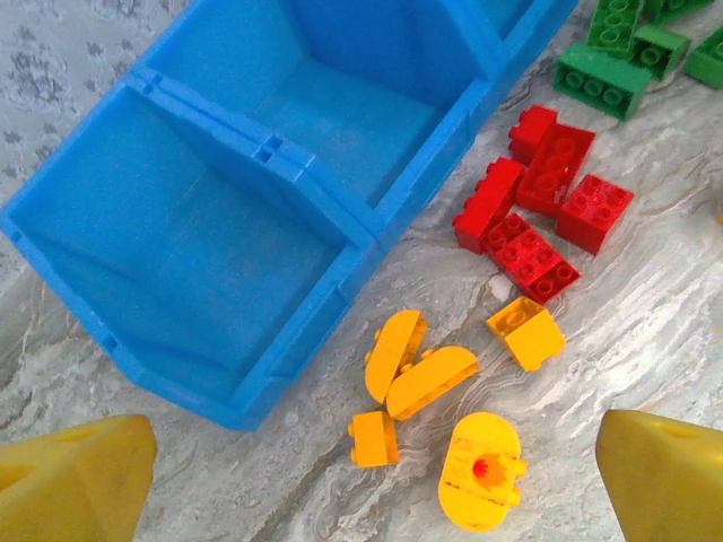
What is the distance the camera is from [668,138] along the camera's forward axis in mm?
318

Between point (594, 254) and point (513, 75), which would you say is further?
point (513, 75)

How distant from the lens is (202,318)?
375mm

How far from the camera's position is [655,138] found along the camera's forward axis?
0.321 metres

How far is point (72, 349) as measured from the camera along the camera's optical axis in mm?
406

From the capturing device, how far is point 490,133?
1.189 feet

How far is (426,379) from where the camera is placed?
0.274m

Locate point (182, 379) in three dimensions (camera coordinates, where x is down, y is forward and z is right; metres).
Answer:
(0.064, 0.259, -0.109)

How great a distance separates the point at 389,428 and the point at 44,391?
328 mm

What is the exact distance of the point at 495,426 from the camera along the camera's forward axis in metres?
0.253

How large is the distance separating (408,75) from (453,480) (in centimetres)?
30.6

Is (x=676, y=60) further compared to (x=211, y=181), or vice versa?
(x=211, y=181)

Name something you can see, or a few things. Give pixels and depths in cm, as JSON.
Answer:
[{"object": "orange bricks", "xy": [418, 378], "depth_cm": 27.5}]

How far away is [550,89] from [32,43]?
45.9cm

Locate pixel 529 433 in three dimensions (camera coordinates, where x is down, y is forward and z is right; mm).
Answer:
(101, 275, 101)

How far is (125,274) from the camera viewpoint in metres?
0.403

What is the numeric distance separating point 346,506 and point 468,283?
0.565 feet

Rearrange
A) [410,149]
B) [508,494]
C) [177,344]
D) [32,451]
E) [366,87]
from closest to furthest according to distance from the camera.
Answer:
[32,451] → [508,494] → [177,344] → [410,149] → [366,87]
